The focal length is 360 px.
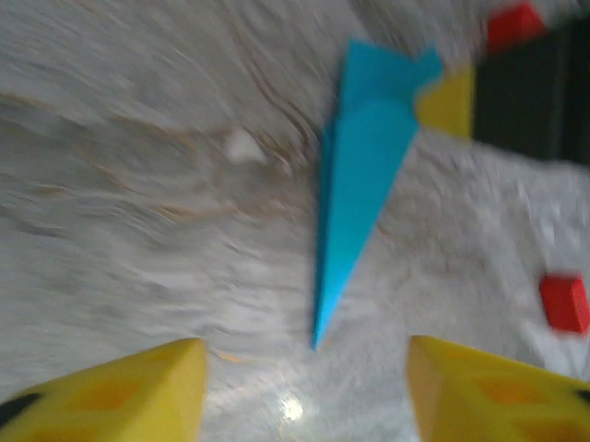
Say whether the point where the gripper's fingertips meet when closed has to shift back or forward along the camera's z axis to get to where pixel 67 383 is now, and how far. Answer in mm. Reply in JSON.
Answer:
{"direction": "back", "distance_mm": 25}

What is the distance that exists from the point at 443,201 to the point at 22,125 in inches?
10.83

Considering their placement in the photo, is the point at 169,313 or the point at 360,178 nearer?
the point at 169,313

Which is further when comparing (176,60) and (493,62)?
(176,60)

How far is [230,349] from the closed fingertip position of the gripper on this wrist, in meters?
0.11

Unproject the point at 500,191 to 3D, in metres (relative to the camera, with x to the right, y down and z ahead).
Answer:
(0.191, -0.028, 0.342)

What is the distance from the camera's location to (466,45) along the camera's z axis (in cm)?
32.2

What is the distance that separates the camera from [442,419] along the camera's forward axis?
0.07 meters

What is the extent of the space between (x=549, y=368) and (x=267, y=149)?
0.39m

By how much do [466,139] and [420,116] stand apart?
3.3cm

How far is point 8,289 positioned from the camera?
14.1cm

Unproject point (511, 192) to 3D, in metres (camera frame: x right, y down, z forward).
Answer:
(0.209, -0.028, 0.354)

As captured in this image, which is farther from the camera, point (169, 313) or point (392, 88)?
point (392, 88)

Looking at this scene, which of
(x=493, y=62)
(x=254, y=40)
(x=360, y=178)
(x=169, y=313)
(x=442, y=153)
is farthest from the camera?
(x=442, y=153)

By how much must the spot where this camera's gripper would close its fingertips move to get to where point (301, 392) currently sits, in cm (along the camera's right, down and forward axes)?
(0.0, 6.6, 12.0)

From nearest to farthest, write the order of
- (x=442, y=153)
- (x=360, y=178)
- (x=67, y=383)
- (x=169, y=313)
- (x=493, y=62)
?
(x=67, y=383) < (x=493, y=62) < (x=169, y=313) < (x=360, y=178) < (x=442, y=153)

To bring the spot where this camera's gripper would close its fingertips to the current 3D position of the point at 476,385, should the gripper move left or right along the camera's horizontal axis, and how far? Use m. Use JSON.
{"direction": "right", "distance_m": 0.031}

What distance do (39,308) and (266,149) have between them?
131 millimetres

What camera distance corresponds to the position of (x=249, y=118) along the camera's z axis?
0.20 metres

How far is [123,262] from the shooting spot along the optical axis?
0.16 m

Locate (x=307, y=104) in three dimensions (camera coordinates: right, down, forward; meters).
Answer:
(0.005, -0.073, 0.224)

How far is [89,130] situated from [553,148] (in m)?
0.20

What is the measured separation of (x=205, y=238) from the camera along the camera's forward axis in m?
0.18

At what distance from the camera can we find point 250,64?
20.4cm

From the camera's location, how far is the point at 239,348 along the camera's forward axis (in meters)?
0.19

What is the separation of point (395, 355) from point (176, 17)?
25.0 centimetres

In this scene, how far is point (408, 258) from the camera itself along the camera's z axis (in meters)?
0.27
